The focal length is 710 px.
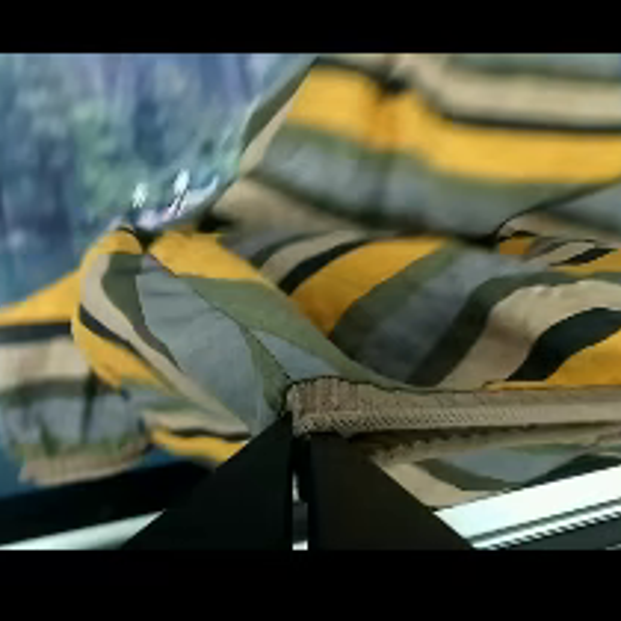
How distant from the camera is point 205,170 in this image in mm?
431

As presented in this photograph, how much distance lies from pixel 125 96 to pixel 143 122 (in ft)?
0.058

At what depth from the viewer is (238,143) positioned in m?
0.434

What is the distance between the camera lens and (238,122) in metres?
0.434

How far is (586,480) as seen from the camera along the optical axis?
1.789 feet

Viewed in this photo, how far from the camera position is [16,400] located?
41.0 cm

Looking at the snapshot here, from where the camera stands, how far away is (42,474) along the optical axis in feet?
1.350

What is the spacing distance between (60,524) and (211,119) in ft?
0.871

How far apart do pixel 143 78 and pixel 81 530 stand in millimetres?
278

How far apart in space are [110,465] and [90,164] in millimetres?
179

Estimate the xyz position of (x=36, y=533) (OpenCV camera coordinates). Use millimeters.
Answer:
(-167, 137, 429)

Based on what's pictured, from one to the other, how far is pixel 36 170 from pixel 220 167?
106mm

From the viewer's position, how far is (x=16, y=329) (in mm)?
409

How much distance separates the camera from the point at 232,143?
17.07 inches

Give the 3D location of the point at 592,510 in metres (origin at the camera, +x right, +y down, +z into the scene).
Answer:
(0.215, 0.152, 0.546)

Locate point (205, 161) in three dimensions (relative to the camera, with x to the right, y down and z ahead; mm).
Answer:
(-64, -91, 430)

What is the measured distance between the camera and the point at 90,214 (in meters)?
0.415

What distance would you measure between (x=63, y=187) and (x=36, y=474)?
16.9 cm
